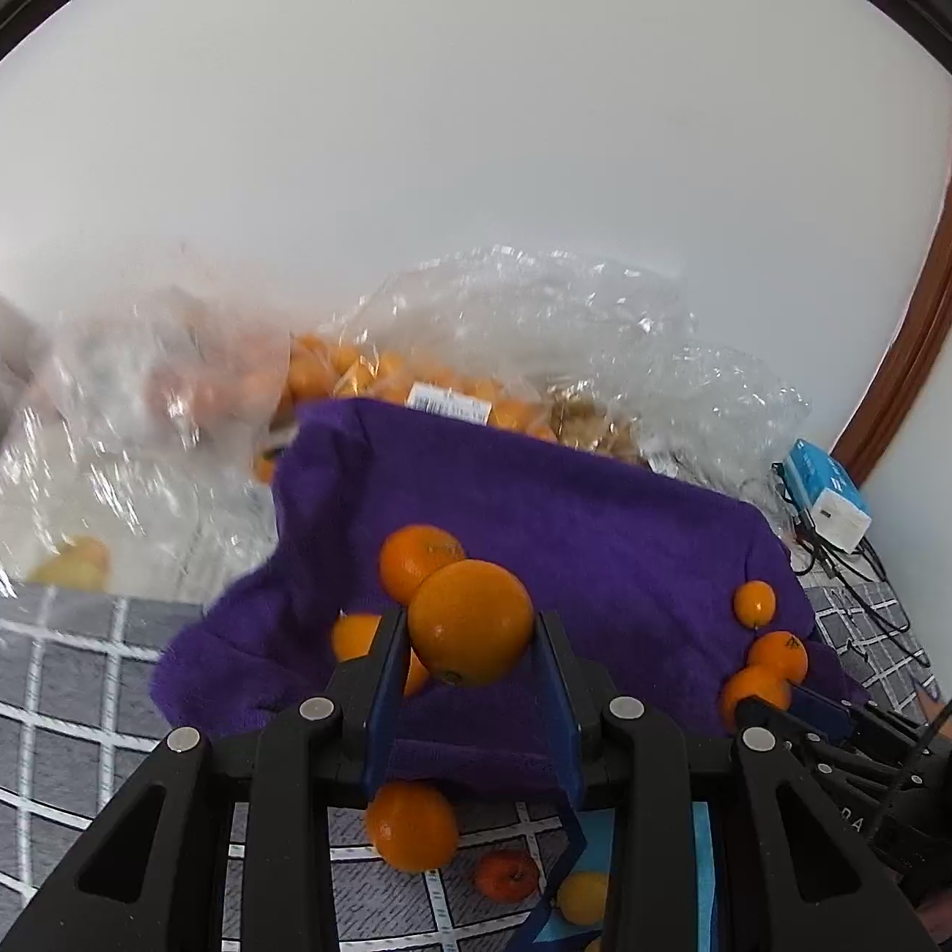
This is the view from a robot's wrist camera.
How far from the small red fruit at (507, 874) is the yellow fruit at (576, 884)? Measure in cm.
Just about 2.9 cm.
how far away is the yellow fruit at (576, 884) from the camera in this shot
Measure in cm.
11.9 cm or so.
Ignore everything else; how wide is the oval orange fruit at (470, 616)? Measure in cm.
About 3.2 cm across.
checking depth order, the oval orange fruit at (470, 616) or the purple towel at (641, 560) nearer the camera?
Going with the oval orange fruit.
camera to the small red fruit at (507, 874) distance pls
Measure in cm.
The depth is 11.7 cm.
